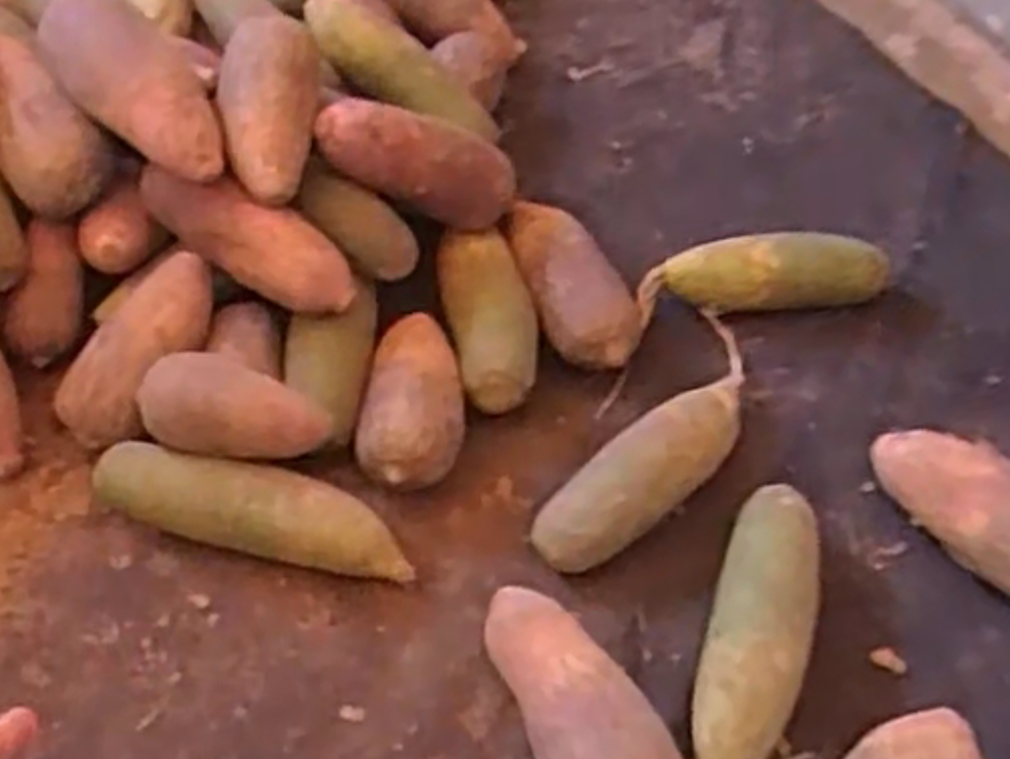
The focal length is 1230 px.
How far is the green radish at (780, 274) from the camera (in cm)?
95.9
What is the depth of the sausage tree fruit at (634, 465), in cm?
83.3
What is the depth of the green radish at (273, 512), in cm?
79.9
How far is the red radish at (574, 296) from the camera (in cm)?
93.5
